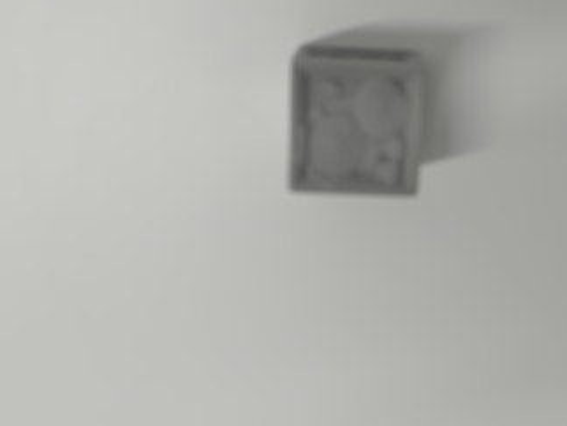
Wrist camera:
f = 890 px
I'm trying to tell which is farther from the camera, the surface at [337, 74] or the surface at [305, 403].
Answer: The surface at [305, 403]
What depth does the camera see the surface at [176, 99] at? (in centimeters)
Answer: 41.2 cm
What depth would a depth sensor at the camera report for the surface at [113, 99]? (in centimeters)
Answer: 41.5 cm
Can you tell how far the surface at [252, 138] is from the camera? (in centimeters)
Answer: 41.4 cm
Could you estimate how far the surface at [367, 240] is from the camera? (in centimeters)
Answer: 42.2 cm
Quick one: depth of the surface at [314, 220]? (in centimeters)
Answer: 42.2 cm
